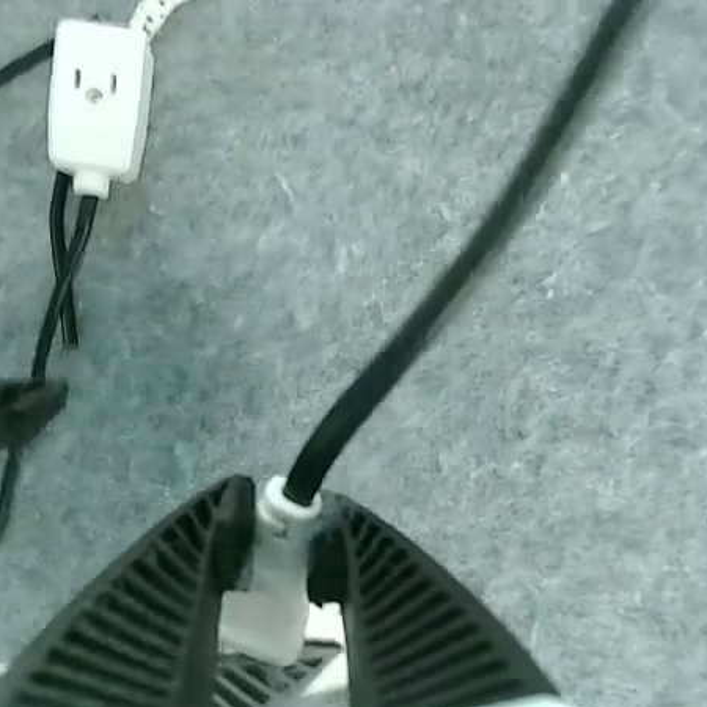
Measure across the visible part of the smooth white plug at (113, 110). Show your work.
Physical size ~ 3.1 cm
Edges: (50, 105), (148, 114)
Size in the image = sqrt((148 - 50)**2 + (114 - 105)**2) = 98 px
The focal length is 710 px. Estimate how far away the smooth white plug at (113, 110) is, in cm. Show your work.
Distance = focal length * physical size / size in the image = 710 * 3.1 / 98 = 22.5 cm
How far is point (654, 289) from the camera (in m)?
0.207
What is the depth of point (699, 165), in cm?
20.7
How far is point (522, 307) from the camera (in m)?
0.216
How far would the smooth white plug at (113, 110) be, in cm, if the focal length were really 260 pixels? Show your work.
Distance = focal length * physical size / size in the image = 260 * 3.1 / 98 = 8.2 cm
